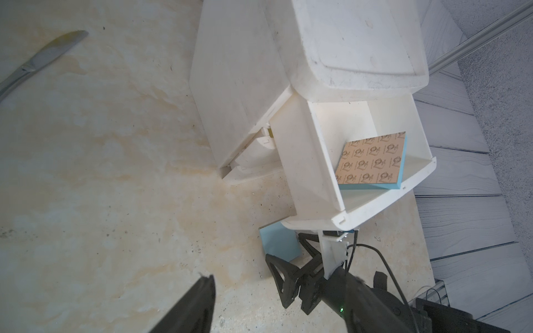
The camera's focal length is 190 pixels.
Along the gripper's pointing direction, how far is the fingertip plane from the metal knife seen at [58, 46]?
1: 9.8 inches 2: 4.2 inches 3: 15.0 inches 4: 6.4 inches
1
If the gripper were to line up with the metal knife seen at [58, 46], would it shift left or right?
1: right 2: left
2
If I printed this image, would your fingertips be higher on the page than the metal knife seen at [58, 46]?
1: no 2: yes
1
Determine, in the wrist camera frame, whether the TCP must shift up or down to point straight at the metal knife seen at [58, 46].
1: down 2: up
2
